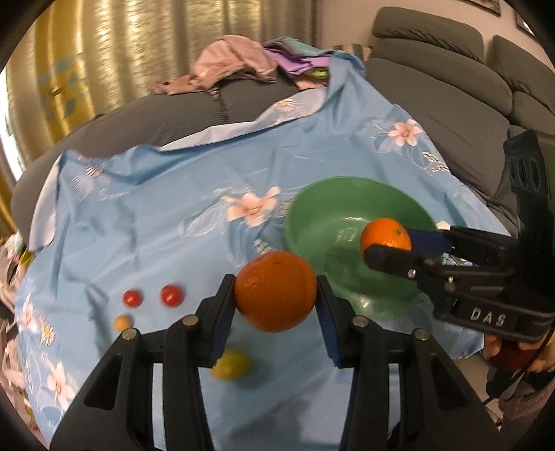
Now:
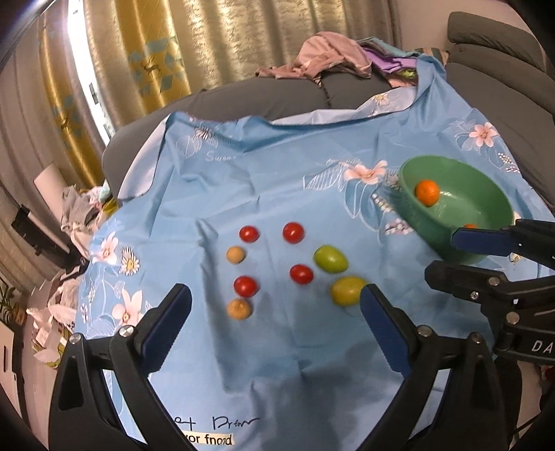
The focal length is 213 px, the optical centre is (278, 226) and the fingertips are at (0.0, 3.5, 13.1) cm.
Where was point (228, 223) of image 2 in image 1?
[115, 285]
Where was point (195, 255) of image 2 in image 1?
[89, 330]
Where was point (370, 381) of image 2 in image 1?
out of view
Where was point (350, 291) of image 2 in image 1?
[228, 370]
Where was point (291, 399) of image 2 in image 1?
out of view
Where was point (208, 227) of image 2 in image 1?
[98, 292]
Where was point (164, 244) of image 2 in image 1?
[66, 314]
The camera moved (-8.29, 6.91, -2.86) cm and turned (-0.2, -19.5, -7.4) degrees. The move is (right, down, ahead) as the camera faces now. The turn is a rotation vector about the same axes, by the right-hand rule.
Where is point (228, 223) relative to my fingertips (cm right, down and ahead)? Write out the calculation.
Same point in image 1: (115, 285)
Lens distortion: too large to triangulate
Estimated depth ≈ 35.5 cm
Right of the camera ≈ -8.5 cm
Down from the camera ≈ -0.6 cm
Offset = (right, down, depth) - fingertips = (-8.5, -0.6, 35.5) - (0.0, 3.5, 13.1) = (-8.5, -4.1, 22.4) cm
Between the fingers? no
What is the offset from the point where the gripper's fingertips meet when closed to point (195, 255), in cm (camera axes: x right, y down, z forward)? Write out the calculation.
Same point in image 1: (89, 330)
Lens distortion: too large to triangulate
Estimated depth ≈ 28.8 cm
Right of the camera ≈ -11.9 cm
Down from the camera ≈ 4.1 cm
Offset = (right, down, depth) - fingertips = (-11.9, 4.1, 28.8) - (0.0, 3.5, 13.1) = (-11.9, 0.6, 15.7) cm
Between the fingers? no
